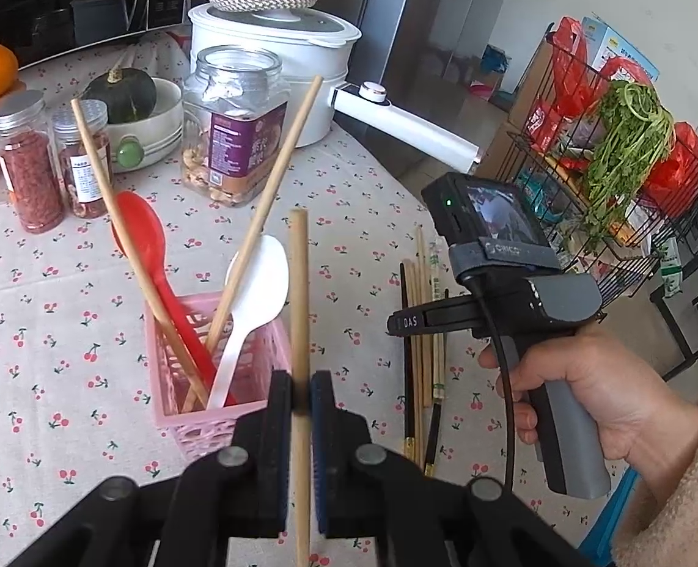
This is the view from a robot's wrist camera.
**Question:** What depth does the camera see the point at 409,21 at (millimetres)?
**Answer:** 524 millimetres

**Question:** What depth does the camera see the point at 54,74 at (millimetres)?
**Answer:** 374 millimetres

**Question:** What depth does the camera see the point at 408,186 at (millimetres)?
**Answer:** 1090 millimetres

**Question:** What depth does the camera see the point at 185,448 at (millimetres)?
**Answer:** 195 millimetres

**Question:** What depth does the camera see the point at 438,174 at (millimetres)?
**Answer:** 1213 millimetres

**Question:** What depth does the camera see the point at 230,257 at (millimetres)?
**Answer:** 355 millimetres

